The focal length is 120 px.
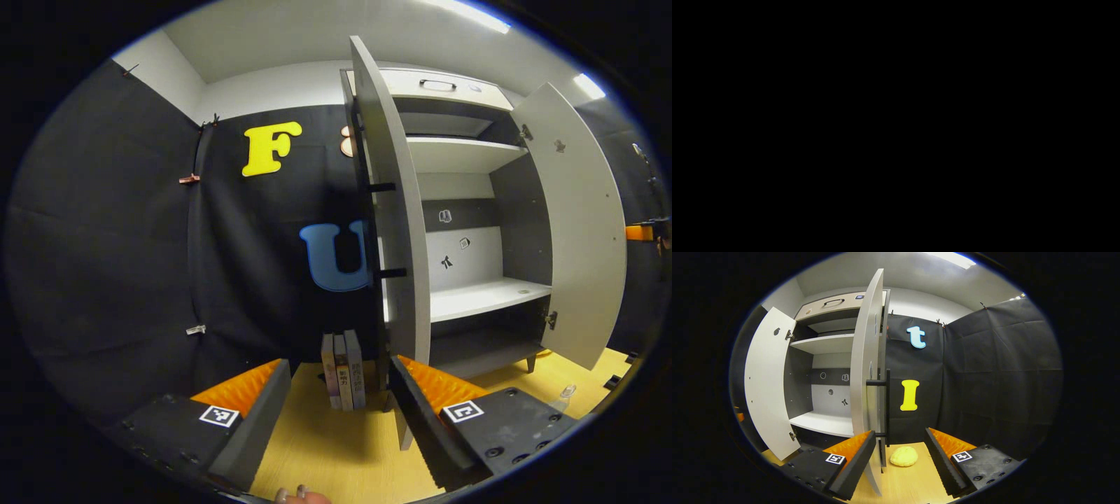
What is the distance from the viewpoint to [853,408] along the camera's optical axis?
118mm

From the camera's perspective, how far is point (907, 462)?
1.650 ft

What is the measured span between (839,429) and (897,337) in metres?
0.929

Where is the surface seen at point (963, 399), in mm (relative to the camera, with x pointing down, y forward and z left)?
(173, 795, -557)

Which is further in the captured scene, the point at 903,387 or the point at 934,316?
the point at 934,316

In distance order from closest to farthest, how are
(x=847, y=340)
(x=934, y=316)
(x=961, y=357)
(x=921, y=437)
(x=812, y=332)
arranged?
(x=847, y=340)
(x=812, y=332)
(x=961, y=357)
(x=921, y=437)
(x=934, y=316)

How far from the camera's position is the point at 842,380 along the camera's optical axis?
2.012 ft

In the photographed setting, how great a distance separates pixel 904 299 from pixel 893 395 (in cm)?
139.4

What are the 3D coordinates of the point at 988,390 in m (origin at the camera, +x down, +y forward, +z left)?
(0.078, 0.599, -0.656)

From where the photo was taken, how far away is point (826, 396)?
0.601 m

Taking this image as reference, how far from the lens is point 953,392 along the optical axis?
898mm

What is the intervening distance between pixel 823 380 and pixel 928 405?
2.929ft

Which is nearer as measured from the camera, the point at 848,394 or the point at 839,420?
the point at 839,420

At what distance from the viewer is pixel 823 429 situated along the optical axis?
0.377m

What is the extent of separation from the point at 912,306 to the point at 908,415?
142.1 centimetres

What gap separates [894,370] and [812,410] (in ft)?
2.432

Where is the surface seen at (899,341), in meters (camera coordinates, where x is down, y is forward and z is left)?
(-0.403, 0.962, -0.027)

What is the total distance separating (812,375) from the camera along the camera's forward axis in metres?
0.583

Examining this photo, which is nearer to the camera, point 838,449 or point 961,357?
point 838,449

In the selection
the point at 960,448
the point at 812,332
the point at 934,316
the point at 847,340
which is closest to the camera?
the point at 960,448

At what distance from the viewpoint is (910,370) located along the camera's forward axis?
96.8 cm

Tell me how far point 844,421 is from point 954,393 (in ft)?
2.884

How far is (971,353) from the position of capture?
0.743 meters
